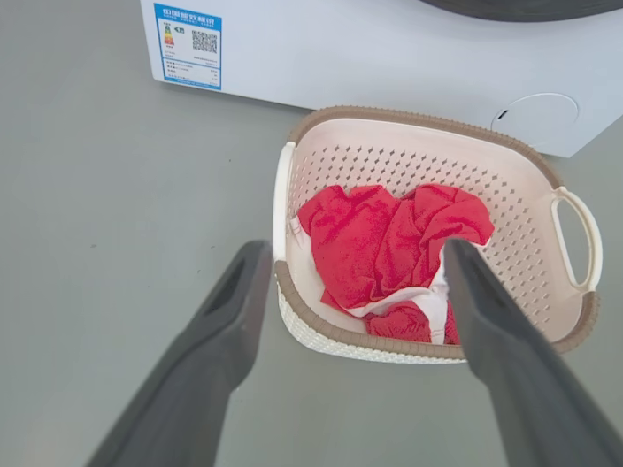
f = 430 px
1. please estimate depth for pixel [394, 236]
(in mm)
494 mm
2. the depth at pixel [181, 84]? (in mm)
612 mm
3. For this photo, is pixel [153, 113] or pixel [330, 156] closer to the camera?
Pixel [330, 156]
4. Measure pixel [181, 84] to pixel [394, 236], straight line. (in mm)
361 mm
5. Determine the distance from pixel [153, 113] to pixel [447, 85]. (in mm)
387 mm
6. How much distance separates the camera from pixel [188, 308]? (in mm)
486 mm
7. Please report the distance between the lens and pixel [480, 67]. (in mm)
509 mm
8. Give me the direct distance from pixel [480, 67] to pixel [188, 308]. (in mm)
443 mm
